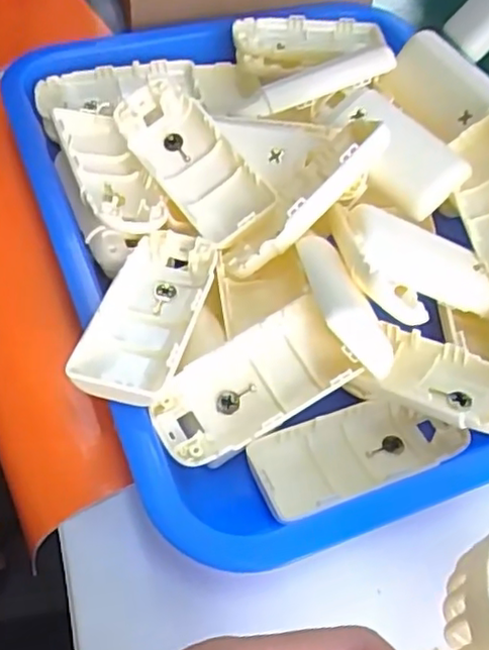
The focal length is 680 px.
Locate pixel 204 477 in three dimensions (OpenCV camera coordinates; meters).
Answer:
(-0.019, 0.074, 0.321)

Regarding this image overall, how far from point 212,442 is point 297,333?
0.065 metres

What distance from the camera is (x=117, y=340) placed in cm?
32.5

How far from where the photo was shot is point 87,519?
31.1 centimetres

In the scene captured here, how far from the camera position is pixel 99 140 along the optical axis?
16.79 inches

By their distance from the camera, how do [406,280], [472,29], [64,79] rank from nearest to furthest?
[406,280] < [64,79] < [472,29]

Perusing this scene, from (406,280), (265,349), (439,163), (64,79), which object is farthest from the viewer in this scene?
(64,79)

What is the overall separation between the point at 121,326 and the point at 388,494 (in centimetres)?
14.8

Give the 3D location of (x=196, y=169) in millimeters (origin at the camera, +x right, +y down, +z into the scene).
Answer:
(-27, -87, 385)

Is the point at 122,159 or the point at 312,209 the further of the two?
the point at 122,159

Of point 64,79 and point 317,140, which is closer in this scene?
point 317,140

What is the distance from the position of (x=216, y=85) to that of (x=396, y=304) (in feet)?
0.811

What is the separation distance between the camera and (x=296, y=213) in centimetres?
34.1

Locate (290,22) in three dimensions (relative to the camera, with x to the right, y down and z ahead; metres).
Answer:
(0.033, -0.215, 0.494)

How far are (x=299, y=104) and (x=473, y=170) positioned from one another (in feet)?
0.365

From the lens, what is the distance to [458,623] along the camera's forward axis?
213mm

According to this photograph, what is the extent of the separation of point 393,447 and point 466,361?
0.056m

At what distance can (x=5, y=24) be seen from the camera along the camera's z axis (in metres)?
0.554

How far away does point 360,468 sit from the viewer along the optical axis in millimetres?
332

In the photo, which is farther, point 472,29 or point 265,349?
point 472,29

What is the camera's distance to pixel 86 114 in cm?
41.6

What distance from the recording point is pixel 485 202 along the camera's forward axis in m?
0.393
